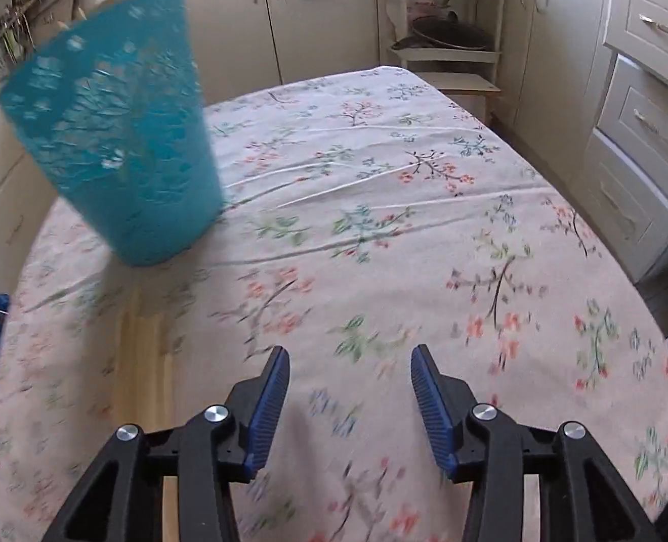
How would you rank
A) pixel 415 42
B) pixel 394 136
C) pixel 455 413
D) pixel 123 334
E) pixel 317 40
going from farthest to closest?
pixel 317 40
pixel 415 42
pixel 394 136
pixel 123 334
pixel 455 413

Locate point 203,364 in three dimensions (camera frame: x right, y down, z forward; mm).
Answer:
(-67, 47, 143)

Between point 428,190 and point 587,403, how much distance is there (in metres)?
0.165

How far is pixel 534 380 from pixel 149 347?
198 mm

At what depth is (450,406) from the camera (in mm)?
79

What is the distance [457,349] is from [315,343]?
6.7 centimetres

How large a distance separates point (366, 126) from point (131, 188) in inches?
8.05

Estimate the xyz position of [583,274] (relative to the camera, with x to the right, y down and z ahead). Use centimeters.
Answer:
(14.7, 0.1, 14.1)

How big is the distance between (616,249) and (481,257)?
0.745 metres

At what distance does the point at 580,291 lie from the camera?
0.136 meters

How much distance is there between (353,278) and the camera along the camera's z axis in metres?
0.166

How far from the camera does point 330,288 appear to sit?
16.3 cm

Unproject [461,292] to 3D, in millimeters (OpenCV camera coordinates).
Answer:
(65, 11, 151)

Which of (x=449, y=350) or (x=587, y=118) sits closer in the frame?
(x=449, y=350)

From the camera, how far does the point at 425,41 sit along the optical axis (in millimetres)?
749

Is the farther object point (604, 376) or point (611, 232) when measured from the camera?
point (611, 232)

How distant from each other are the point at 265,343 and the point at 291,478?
0.066m

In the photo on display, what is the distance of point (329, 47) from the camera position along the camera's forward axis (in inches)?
35.94

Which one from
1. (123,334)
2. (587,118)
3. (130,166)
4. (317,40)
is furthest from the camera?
(317,40)

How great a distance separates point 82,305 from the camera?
0.176 metres

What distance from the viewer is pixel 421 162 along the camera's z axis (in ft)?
0.722

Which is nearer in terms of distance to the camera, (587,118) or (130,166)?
(130,166)

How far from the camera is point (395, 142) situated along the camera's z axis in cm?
24.1
